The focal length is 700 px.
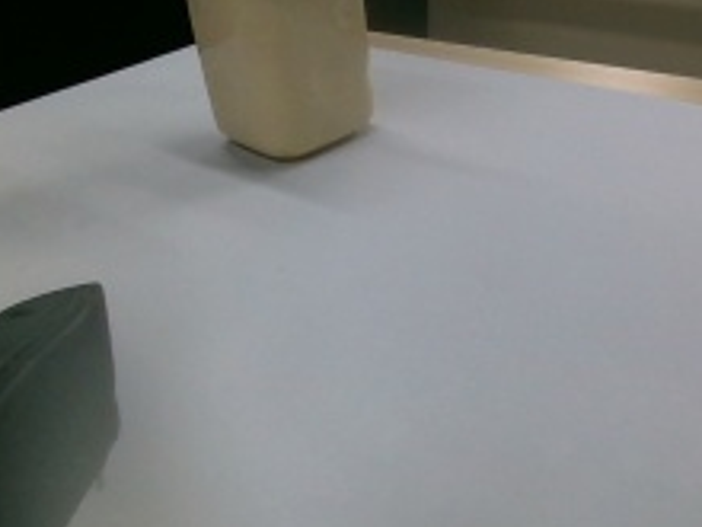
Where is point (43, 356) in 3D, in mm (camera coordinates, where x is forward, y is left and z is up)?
(74, 32, -10)

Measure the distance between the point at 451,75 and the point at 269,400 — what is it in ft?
1.127

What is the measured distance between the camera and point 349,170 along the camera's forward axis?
397 millimetres

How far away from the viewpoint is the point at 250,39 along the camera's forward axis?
376 millimetres

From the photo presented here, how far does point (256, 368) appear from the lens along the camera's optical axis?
26.3 centimetres

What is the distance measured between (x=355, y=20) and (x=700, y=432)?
28.9cm

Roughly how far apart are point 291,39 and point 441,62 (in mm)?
197

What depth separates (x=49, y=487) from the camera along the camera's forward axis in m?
0.075

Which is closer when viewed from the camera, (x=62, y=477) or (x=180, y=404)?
(x=62, y=477)

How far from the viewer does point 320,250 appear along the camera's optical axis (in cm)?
33.0

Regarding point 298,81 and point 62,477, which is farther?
point 298,81

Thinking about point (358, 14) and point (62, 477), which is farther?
point (358, 14)

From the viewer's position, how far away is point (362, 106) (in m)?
0.425

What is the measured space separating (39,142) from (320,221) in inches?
10.28

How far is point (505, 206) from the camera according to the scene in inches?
13.48

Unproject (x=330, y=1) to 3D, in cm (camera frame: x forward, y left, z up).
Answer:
(38.4, 1.1, 14.5)

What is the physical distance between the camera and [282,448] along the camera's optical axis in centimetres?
22.8

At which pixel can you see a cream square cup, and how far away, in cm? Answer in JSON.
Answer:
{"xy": [282, 43], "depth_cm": 37.6}
